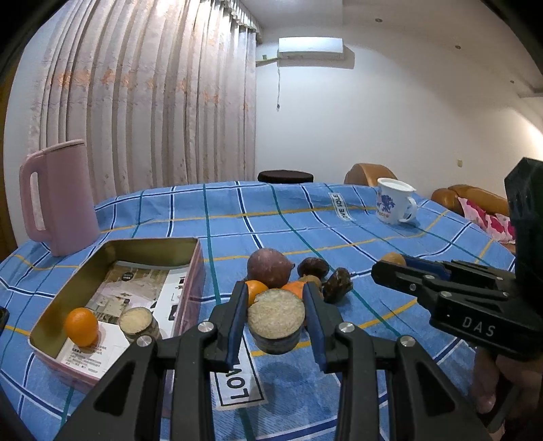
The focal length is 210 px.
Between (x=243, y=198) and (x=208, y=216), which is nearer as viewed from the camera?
(x=208, y=216)

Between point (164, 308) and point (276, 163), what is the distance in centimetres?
265.7

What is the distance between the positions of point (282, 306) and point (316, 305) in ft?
0.081

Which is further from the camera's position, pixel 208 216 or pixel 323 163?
pixel 323 163

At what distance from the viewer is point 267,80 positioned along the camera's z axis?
86.10 inches

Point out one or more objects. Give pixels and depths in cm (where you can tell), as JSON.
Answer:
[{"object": "blue plaid cloth", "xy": [339, 223], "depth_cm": 43.5}, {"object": "pink lidded jug", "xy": [57, 196]}]

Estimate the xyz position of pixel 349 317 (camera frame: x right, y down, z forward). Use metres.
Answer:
(0.078, 0.086, 0.193)

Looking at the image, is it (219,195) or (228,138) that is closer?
(219,195)

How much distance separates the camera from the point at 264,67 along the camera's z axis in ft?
6.919

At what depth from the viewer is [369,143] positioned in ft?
7.316

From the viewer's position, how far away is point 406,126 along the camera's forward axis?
1981mm

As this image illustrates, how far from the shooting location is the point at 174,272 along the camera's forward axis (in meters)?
0.247

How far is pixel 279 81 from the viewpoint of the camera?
7.120 ft

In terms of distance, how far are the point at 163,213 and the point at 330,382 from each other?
0.425 meters

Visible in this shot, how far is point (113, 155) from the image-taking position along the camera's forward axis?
0.825 m

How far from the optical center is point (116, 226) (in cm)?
36.9

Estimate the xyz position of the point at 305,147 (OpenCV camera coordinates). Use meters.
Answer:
(0.407, -1.102, 2.485)

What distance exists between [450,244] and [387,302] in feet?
0.915
